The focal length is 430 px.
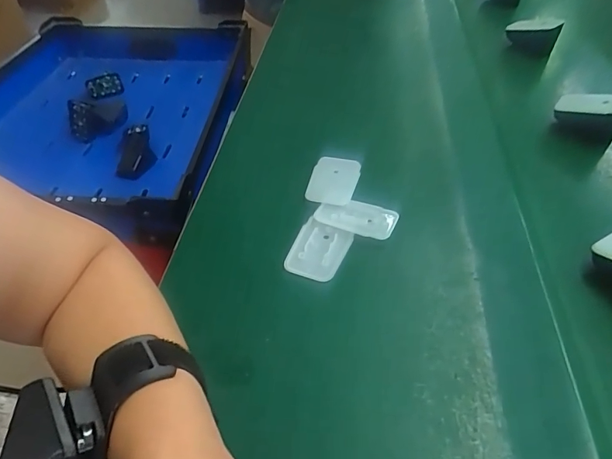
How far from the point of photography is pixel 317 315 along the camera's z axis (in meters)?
0.319

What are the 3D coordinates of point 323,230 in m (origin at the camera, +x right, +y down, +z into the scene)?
(0.015, 0.001, 0.371)

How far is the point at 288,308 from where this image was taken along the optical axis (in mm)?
326

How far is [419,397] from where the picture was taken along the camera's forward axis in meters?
0.273

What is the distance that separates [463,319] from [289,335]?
0.407 ft

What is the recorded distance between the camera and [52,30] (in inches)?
36.96

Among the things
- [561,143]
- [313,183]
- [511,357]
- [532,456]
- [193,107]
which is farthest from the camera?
[193,107]

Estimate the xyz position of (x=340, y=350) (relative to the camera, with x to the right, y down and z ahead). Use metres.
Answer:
(0.024, 0.084, 0.301)

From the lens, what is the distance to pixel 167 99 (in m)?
0.887

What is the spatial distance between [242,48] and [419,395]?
0.807 metres

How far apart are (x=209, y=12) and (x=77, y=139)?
1.447 m

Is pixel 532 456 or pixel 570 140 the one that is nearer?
pixel 532 456

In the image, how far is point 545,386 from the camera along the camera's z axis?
0.885ft

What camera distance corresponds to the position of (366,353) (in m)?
0.298

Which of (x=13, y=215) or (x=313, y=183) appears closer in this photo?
(x=13, y=215)

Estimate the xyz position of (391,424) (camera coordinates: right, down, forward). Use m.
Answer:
(0.052, 0.119, 0.264)

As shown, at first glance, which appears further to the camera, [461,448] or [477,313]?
[477,313]

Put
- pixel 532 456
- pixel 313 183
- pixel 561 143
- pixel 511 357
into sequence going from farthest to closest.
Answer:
pixel 561 143 > pixel 313 183 > pixel 511 357 > pixel 532 456

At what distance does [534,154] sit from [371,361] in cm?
29.0

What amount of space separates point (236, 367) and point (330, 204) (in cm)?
16.6

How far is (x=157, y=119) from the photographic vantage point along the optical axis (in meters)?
0.869

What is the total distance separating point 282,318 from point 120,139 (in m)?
0.570

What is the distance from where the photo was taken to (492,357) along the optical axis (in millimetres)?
288
